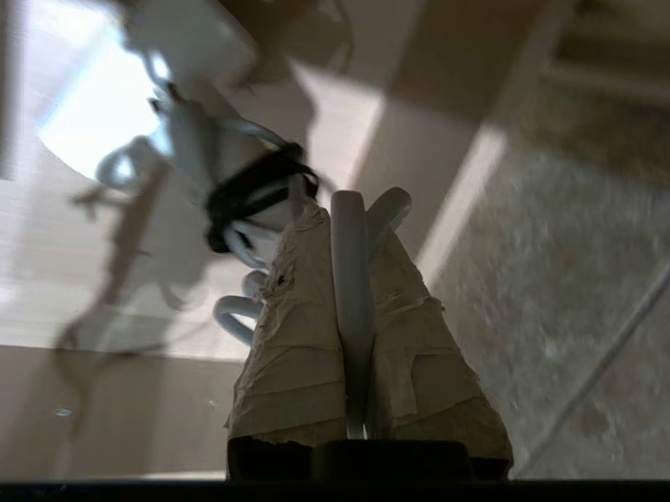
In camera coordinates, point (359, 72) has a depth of 33.2 cm.
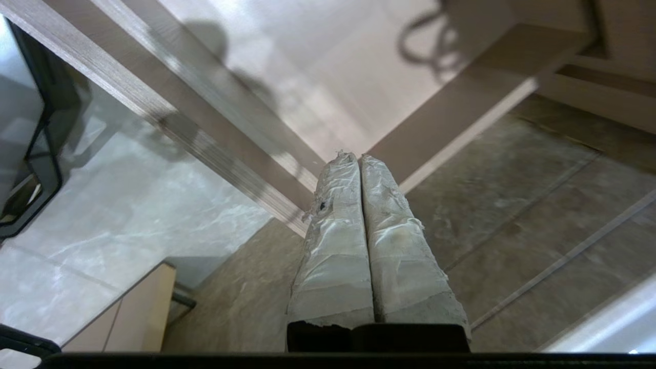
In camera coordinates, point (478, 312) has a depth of 40.2 cm.
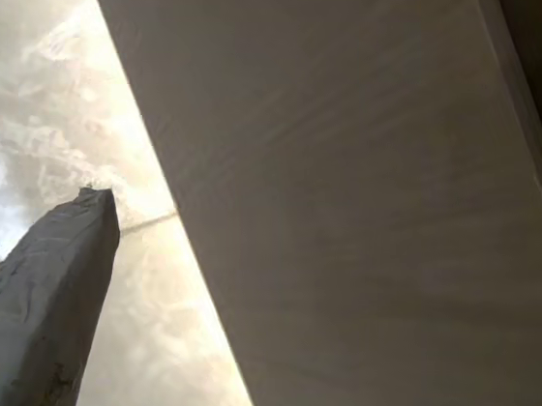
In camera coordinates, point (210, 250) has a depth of 29.1 cm.
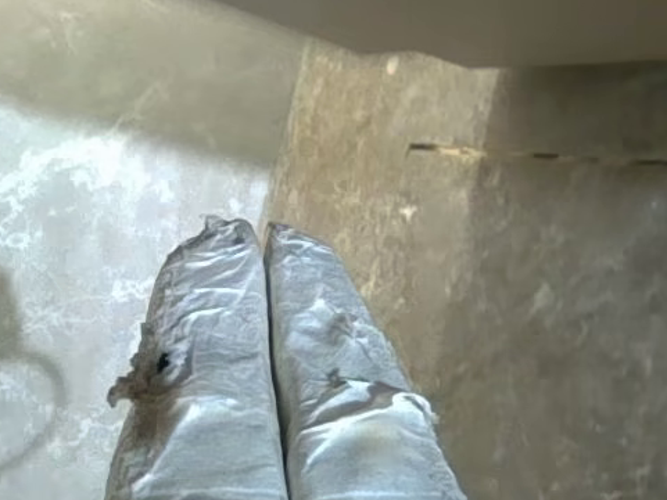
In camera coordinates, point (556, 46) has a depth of 39.1 cm.
